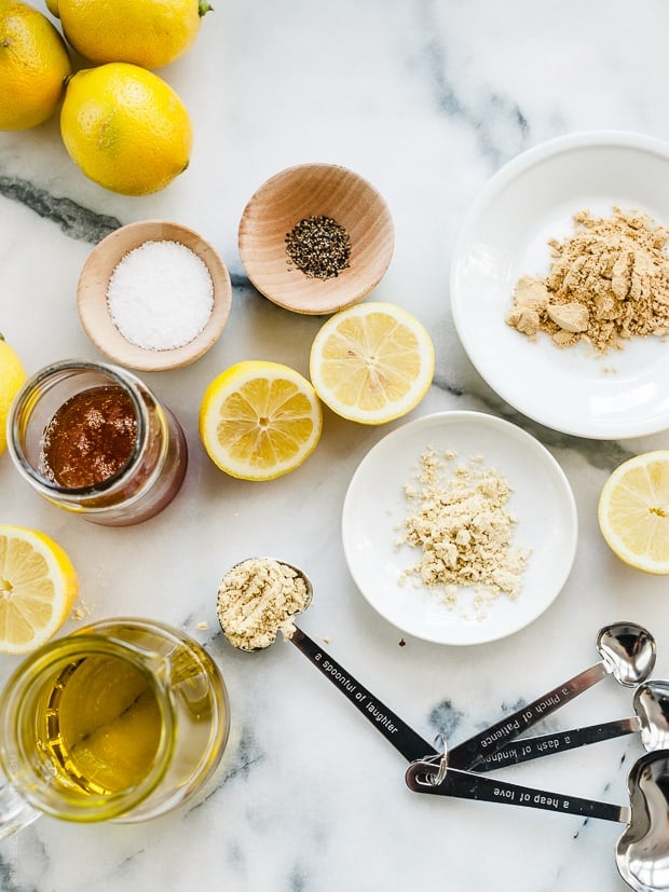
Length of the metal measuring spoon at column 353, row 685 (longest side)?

122 mm

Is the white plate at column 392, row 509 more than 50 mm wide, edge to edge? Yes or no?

yes

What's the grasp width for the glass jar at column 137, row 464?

64 mm

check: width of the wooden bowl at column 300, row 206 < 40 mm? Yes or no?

no

